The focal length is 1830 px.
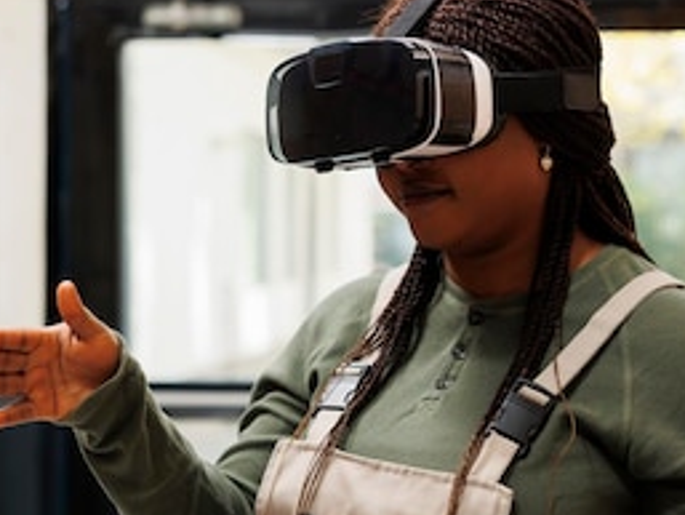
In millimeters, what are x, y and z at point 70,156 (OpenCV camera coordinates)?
(-562, -209, 3782)

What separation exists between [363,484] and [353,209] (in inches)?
85.3

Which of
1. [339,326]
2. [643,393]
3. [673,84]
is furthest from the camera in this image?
[673,84]

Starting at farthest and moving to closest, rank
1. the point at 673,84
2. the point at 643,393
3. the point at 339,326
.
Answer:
the point at 673,84, the point at 339,326, the point at 643,393

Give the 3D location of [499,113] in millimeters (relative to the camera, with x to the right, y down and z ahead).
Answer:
(135, -123, 1571)

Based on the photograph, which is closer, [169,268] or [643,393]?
[643,393]

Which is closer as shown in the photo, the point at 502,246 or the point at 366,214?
the point at 502,246

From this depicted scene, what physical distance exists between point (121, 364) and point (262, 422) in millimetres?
244

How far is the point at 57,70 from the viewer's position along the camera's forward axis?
3761mm

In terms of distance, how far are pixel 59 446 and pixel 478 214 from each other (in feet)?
7.60

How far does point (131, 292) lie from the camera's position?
3801mm

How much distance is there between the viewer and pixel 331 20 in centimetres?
372

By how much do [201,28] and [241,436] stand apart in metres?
1.96

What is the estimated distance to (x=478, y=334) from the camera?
1.68 metres

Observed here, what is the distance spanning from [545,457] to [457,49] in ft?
1.17

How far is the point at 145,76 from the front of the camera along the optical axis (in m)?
3.78

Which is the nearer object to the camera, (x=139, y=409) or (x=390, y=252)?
(x=139, y=409)

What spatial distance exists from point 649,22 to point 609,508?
2.23 meters

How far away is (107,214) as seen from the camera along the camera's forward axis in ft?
12.4

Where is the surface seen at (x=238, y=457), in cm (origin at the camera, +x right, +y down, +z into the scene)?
(-10, 20, 184)

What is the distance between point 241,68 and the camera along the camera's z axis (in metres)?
3.76

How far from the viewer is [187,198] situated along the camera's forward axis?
12.5 ft

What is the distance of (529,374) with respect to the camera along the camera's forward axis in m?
1.59
